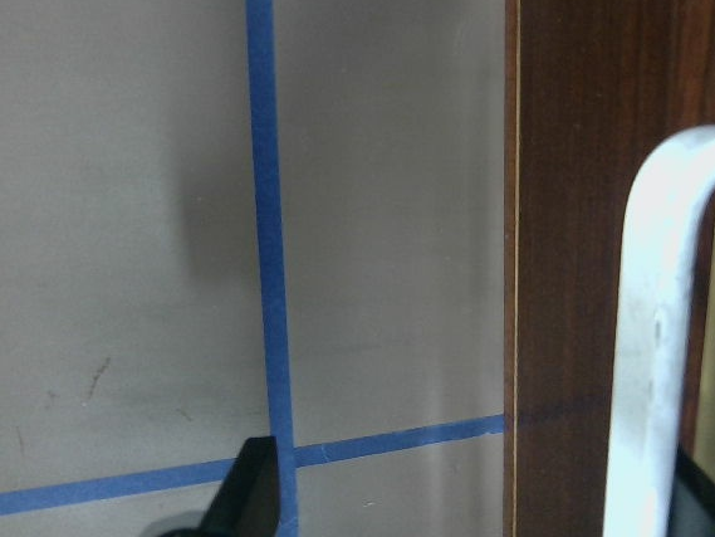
the white handle depth value	136 millimetres.
wrist cam up-down from the gripper's centerline to the white handle	Up by 73 millimetres.
the white handle side relative to gripper (left/right)	Right.
